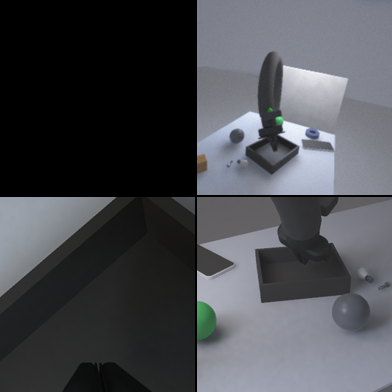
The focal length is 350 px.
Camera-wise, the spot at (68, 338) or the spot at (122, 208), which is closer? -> The spot at (122, 208).
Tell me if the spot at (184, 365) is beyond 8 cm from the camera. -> Yes.
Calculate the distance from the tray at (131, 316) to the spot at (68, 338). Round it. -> Around 3 cm.
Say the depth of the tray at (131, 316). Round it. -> Around 15 cm.
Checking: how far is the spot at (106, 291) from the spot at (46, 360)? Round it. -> Around 4 cm.
